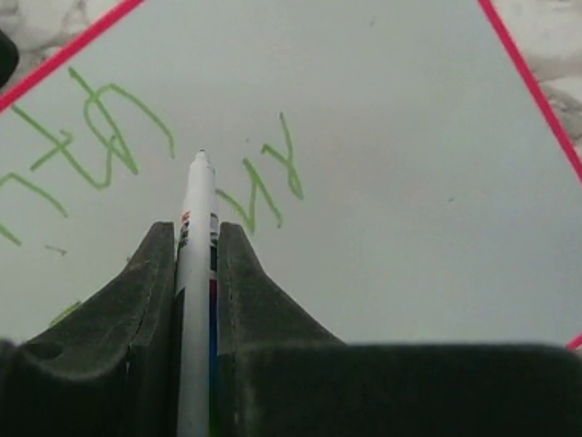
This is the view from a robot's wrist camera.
How far in the gripper's pointing direction does the whiteboard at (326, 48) lie beyond the fingertips?
Options: 14 centimetres | 26 centimetres
14 centimetres
Give me the depth of the white marker.
Options: 12 centimetres | 6 centimetres | 25 centimetres
12 centimetres
Tell me whether the whiteboard sits left of the fingers.
Options: No | Yes
No
